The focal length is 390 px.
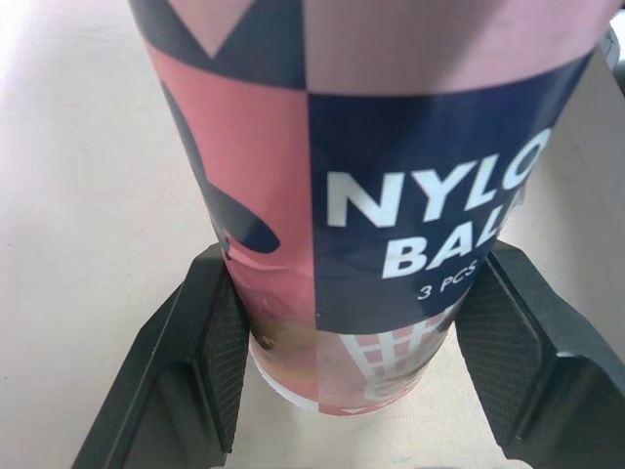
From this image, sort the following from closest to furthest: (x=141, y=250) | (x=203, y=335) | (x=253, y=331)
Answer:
(x=203, y=335) → (x=253, y=331) → (x=141, y=250)

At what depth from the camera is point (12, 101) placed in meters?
0.17

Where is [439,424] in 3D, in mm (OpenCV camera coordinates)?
(36, 55, 110)

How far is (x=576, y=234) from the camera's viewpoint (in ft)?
0.46

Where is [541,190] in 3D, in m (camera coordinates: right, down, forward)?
(0.089, -0.017, 0.149)

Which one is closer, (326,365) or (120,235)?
(326,365)

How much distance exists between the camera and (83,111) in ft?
0.54

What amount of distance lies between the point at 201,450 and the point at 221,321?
0.02 meters

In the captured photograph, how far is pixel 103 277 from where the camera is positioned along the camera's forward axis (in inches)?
5.29

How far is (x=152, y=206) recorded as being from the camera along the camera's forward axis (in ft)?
0.48

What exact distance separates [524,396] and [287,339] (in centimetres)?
4.0

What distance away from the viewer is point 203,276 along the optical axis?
0.228 ft

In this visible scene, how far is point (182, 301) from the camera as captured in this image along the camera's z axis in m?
0.07

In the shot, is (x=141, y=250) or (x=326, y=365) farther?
(x=141, y=250)

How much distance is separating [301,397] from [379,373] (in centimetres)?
2.5

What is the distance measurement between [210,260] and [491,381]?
2.23 inches

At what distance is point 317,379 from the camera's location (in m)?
0.08

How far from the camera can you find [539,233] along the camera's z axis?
0.14 metres

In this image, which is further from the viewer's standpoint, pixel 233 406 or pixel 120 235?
pixel 120 235

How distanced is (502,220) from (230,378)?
53 millimetres

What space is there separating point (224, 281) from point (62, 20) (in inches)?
7.64

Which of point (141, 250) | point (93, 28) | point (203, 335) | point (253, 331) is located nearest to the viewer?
point (203, 335)

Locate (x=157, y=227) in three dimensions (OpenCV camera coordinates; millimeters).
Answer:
(-58, -2, 142)
